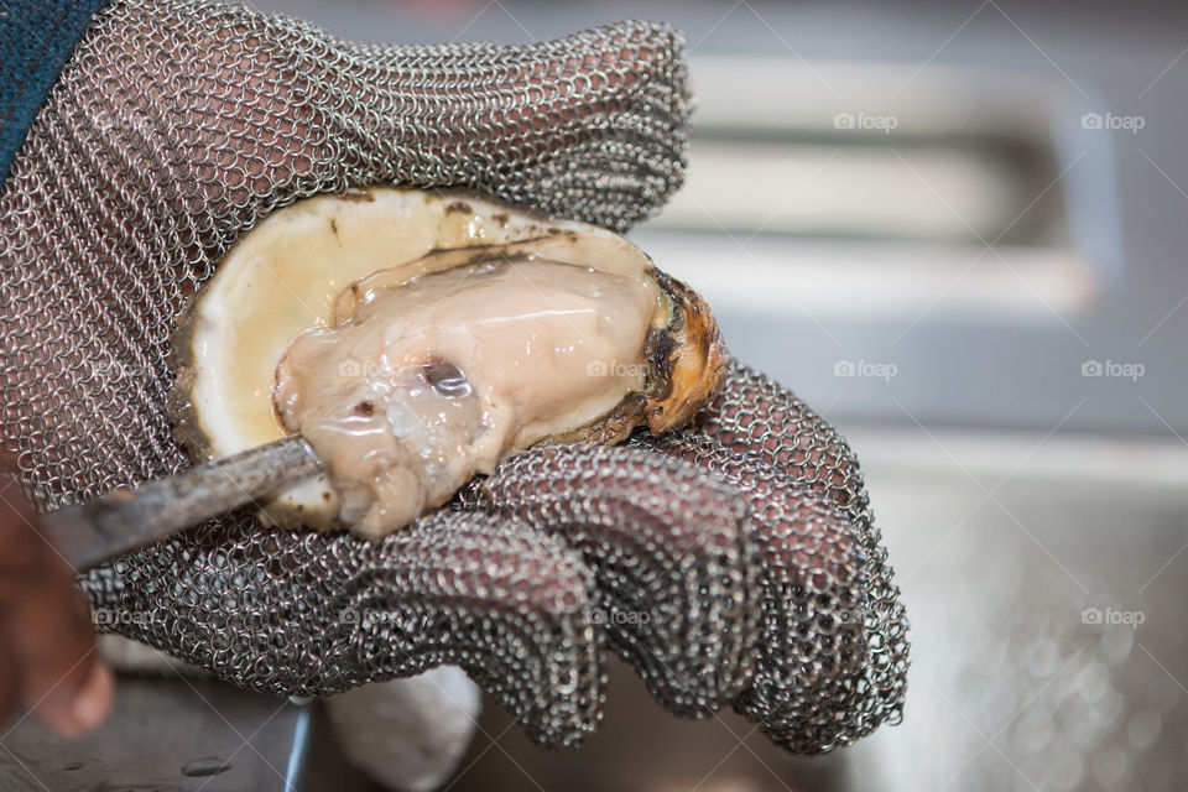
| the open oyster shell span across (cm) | 5.7 |
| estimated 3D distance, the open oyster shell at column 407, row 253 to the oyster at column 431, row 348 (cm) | 2.5 |
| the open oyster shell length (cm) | 9.0 |
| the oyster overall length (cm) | 8.9 |
